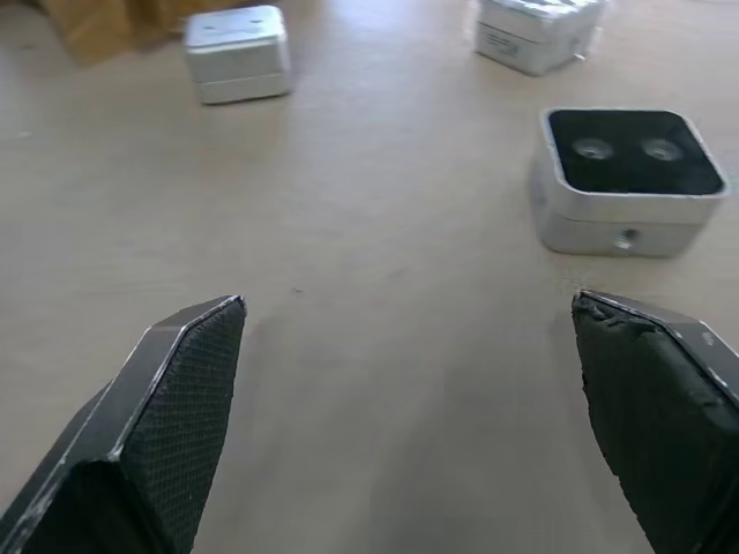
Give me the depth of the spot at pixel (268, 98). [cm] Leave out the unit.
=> 20.2
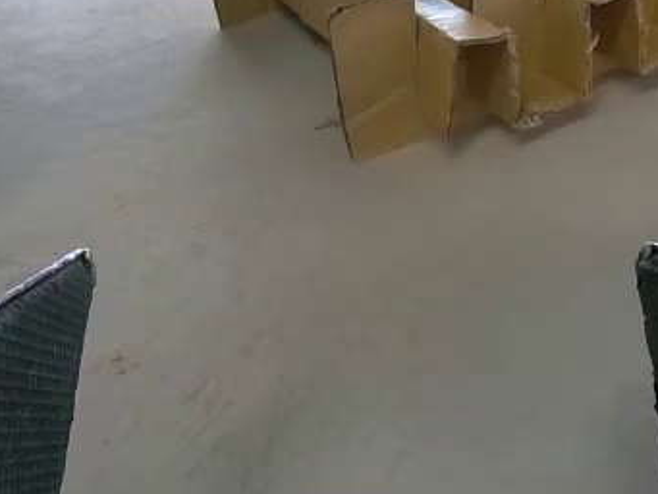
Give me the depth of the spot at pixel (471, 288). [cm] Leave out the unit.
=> 18.6
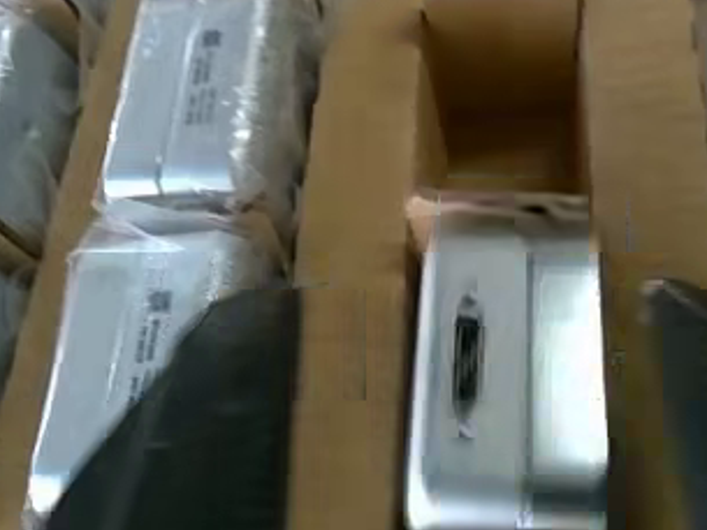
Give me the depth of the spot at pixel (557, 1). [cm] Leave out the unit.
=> 15.1
